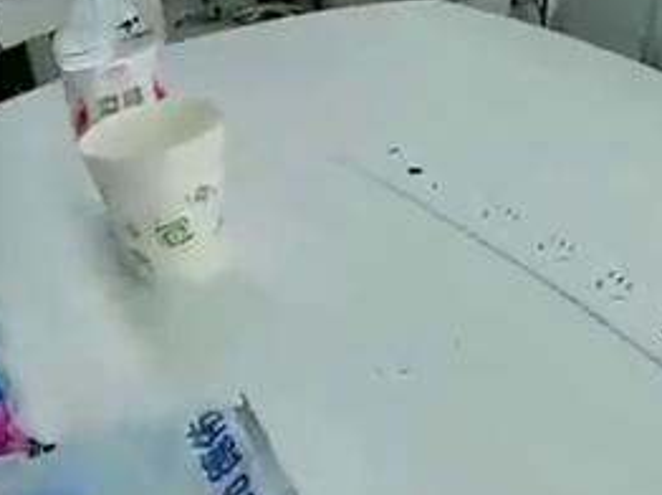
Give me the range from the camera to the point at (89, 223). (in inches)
Approx. 13.7 inches
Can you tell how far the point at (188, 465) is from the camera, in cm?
Approx. 18.4 centimeters
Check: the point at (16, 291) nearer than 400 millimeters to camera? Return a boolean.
True
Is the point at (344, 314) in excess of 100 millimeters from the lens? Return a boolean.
True
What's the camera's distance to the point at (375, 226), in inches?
Approx. 13.1 inches
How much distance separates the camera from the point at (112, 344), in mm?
Approx. 252 millimeters
